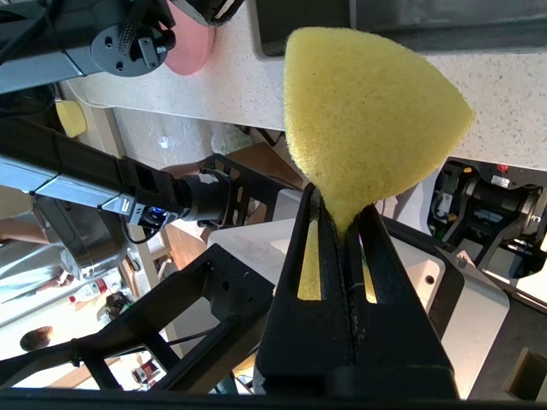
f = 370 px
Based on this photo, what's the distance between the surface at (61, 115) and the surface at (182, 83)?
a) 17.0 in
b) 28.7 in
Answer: b
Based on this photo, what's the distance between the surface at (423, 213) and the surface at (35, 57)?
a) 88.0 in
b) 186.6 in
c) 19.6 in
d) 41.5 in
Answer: d
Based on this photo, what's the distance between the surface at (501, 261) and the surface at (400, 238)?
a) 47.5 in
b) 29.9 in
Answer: b
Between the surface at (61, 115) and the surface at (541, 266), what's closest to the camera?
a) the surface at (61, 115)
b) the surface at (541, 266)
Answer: b
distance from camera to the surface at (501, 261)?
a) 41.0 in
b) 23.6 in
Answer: a
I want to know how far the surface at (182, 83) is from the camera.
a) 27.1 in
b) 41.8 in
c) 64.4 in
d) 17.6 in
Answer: a
